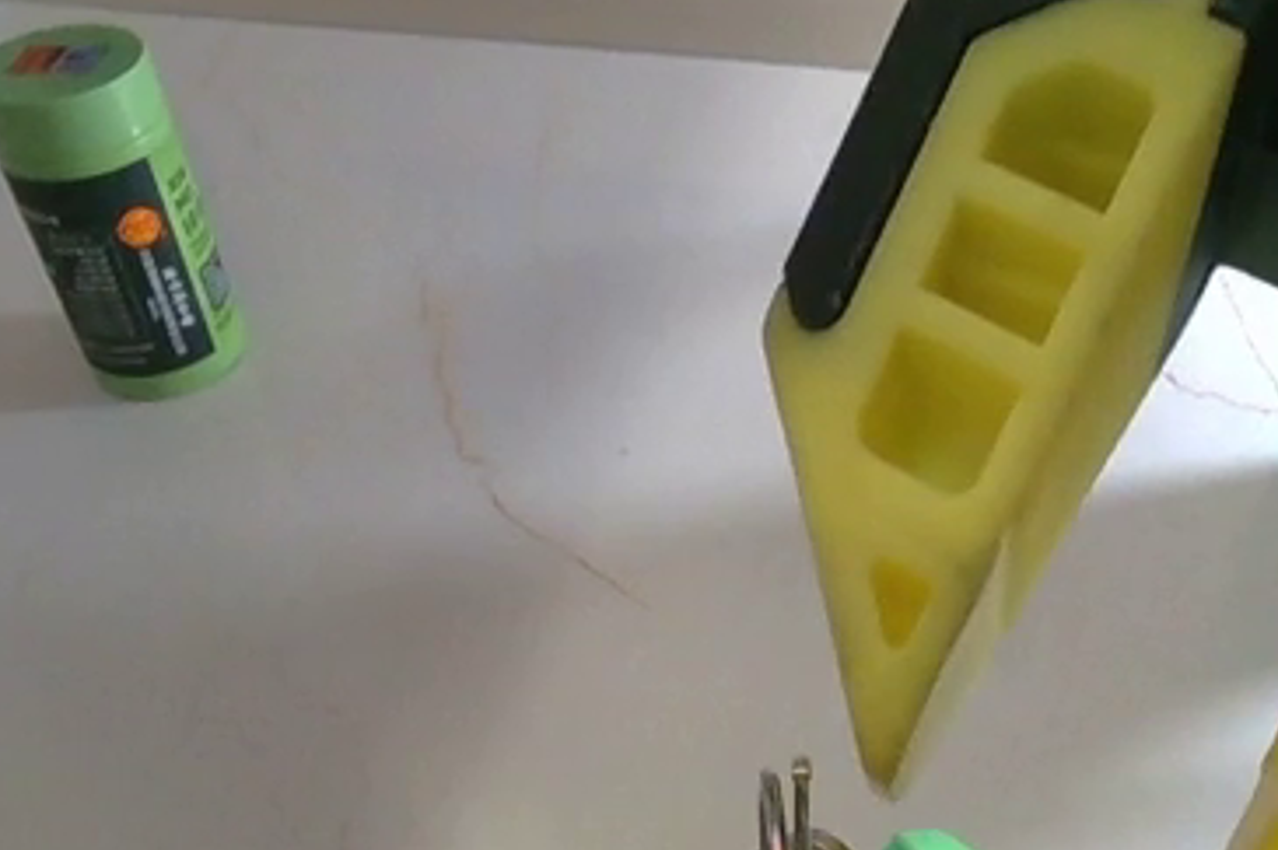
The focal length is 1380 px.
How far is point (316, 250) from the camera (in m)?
0.506
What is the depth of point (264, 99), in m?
0.592
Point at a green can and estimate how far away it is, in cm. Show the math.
Pixel: (106, 204)
Endpoints: (41, 29), (186, 389)
Size in the image = sqrt((186 - 41)^2 + (389 - 29)^2) = 388 px
Real size ≈ 11.4 cm
Distance = focal length * real size / size in the image = 1380 * 11.4 / 388 = 40.5 cm
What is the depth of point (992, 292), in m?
0.107
